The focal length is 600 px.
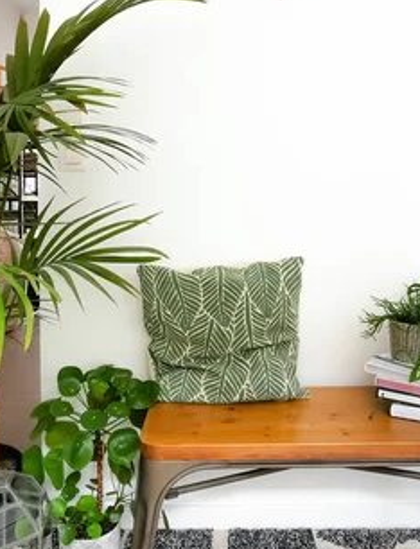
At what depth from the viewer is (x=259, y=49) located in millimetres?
1752

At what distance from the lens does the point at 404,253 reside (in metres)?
1.82

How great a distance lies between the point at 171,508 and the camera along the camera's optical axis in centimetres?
189

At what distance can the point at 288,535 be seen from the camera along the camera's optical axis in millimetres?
1835

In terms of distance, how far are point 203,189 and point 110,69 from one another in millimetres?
457

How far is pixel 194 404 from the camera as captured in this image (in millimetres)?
1638

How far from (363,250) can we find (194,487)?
2.76 ft

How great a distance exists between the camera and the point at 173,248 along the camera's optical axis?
1828mm

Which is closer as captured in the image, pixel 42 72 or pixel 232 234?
pixel 42 72

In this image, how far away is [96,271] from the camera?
1.35 metres

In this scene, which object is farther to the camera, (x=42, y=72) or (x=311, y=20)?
(x=311, y=20)

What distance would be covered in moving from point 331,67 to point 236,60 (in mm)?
287

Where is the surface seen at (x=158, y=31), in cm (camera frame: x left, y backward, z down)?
(15, -175, -73)

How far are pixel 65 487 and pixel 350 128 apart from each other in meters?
1.27

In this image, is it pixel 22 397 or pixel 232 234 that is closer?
pixel 232 234

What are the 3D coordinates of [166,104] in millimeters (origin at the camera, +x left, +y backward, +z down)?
(132, -1773, -512)

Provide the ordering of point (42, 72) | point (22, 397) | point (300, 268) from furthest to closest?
point (22, 397) > point (300, 268) > point (42, 72)

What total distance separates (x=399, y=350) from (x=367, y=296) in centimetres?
25

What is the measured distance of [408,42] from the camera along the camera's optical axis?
5.75 ft

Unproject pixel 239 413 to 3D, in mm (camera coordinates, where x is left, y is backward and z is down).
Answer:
(-77, -1582, 353)

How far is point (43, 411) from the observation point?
1.56 meters

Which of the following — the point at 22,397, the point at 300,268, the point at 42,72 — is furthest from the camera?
the point at 22,397

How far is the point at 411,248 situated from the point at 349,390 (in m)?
0.47
